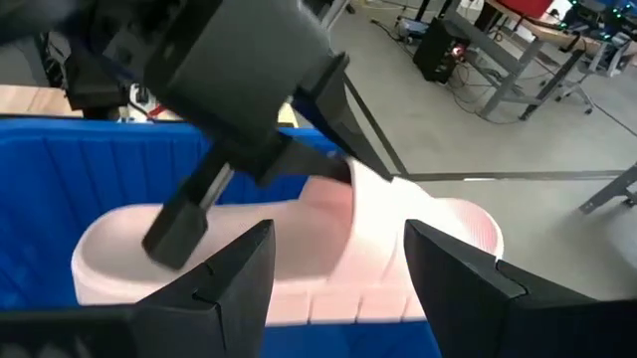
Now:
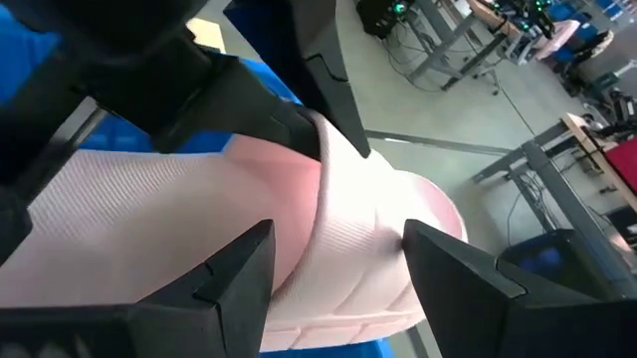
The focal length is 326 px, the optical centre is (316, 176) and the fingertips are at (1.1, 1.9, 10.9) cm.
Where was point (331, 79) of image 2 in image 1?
[351, 135]
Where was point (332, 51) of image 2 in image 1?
[349, 119]
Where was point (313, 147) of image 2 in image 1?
[347, 178]
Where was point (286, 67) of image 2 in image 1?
[326, 131]
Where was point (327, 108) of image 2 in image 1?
[354, 152]
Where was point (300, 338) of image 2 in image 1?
[360, 307]
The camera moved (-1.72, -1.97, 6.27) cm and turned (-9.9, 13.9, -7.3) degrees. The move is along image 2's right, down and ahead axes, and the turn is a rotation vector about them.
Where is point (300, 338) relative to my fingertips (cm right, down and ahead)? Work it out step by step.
Same point in image 1: (360, 307)
Lens distortion: small
Corrected for the turn = (360, 307) rotated by (9.9, -13.9, 7.3) degrees = (268, 245)
Parallax in y = 245 − 338 = -93 px
Pixels from centre = 245 − 176 = 69 px
Depth = (focal length × move down − pixels from centre × move ahead) ÷ parallax = (326 × (-1.97) − 69 × 6.27) ÷ (-93) = (-642.22 − 432.63) ÷ (-93) = -1074.85 ÷ (-93) = 11.6 cm
Right of the camera = (x − centre x) × depth ÷ focal length = (300 − 316) × 11.6 ÷ 326 = -0.6 cm
Down from the camera = (y − centre y) × depth ÷ focal length = (338 − 176) × 11.6 ÷ 326 = 5.8 cm
From the fingertips = (right, down, depth) − fingertips = (-0.6, 5.8, 11.6) − (1.1, 1.9, 10.9) = (-1.7, 3.9, 0.7) cm
Between the fingers? no
